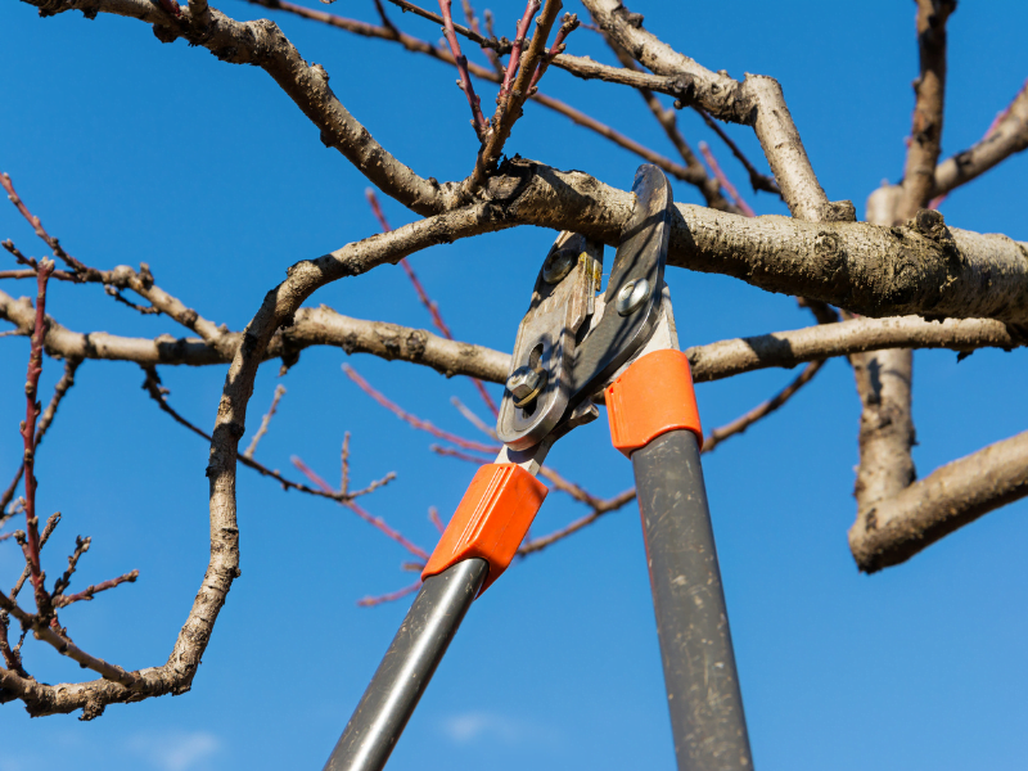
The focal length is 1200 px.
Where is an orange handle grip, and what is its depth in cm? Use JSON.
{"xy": [490, 521], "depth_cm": 56.0}
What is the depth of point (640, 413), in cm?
54.2
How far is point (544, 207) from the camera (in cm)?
61.4
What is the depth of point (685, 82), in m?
0.811
